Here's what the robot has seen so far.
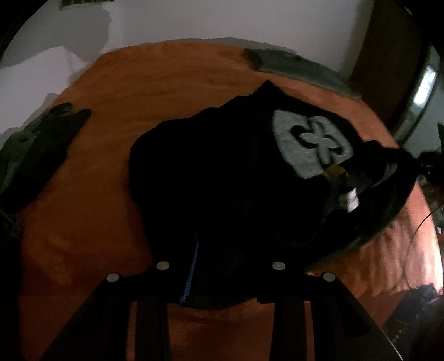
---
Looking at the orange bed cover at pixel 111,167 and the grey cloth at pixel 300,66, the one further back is the grey cloth.
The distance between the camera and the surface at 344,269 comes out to eighteen centimetres.
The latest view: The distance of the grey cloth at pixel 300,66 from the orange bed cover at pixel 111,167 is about seventy-three centimetres.
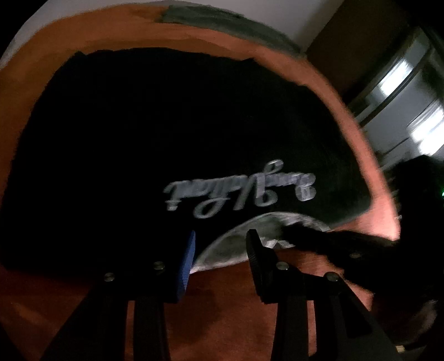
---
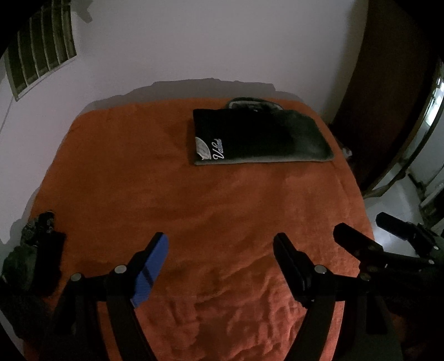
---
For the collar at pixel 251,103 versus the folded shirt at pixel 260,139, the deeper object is the collar.
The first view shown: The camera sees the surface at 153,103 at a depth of thirty-one centimetres.
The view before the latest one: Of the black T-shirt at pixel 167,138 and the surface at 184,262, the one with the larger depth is the black T-shirt at pixel 167,138.
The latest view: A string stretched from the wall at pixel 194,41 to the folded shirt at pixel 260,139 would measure sixty-nine centimetres.
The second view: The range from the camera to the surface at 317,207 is sixteen centimetres.
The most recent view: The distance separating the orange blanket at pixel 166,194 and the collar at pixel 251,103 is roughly fifty-nine centimetres.
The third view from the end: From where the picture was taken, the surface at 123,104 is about thirty centimetres away.
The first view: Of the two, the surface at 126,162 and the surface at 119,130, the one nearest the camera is the surface at 126,162.
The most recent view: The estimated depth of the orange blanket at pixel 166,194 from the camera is fifty-one centimetres.
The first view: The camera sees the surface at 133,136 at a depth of twenty-five centimetres.
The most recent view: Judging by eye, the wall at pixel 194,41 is seventy-one centimetres from the camera.
